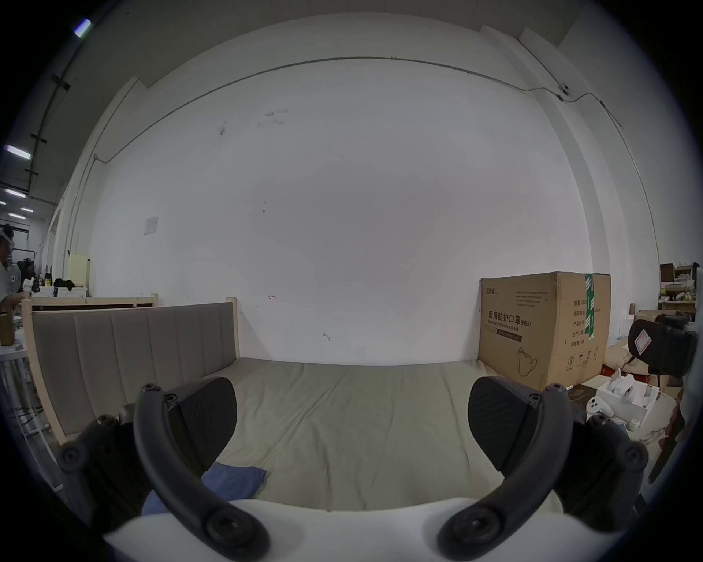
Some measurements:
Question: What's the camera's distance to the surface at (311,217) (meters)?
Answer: 1.188 meters

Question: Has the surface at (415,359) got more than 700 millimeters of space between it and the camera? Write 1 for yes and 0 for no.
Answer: 1

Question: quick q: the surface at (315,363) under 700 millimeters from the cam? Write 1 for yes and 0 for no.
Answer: 0

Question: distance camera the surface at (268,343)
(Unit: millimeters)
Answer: 1174 millimeters

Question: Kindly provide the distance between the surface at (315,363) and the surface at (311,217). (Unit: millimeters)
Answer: 865 millimeters

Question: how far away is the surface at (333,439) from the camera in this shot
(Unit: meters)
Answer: 0.476 meters

